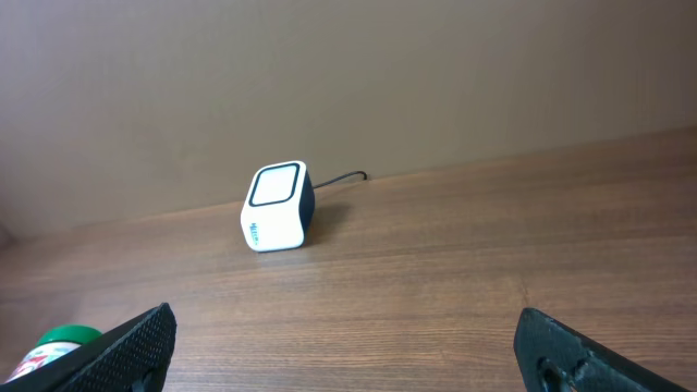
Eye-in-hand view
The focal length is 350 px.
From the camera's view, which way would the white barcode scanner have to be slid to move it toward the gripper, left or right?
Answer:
right
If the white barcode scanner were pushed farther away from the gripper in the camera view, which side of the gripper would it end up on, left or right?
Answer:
left
